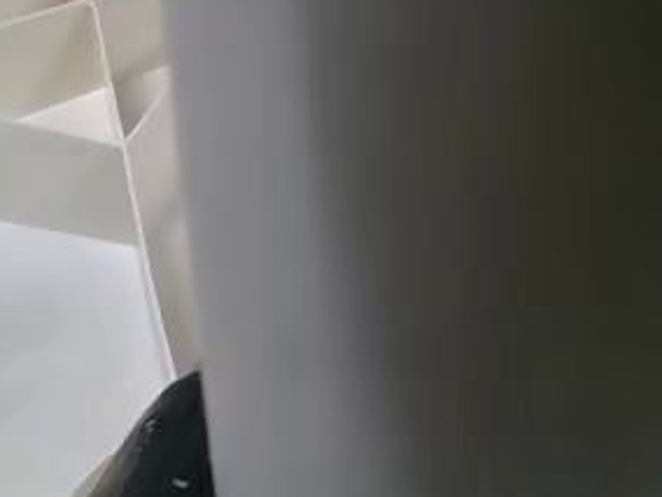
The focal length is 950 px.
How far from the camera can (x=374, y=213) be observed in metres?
0.05

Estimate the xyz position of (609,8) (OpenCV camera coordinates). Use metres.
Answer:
(0.013, -0.011, 0.042)

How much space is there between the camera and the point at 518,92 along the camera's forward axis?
0.04m

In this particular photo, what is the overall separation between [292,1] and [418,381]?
0.02 metres

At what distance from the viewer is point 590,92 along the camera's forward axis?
0.142 feet

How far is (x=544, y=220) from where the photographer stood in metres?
0.05

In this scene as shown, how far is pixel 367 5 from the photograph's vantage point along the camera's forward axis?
0.153 ft

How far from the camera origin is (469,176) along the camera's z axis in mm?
47

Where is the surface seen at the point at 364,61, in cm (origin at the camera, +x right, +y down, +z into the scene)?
(0.2, -0.9, 4.7)

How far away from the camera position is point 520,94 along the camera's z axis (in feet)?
0.14

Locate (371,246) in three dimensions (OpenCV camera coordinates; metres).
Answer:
(0.002, 0.000, 0.051)

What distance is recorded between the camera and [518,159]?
0.04 metres

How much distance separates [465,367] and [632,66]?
0.060 feet

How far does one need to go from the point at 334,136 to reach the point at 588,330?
1.7 centimetres

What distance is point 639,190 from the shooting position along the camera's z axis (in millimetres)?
44
